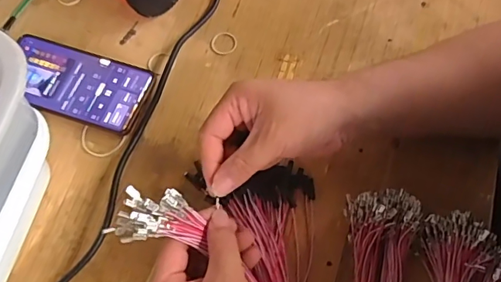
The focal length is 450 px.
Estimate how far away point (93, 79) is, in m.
0.480
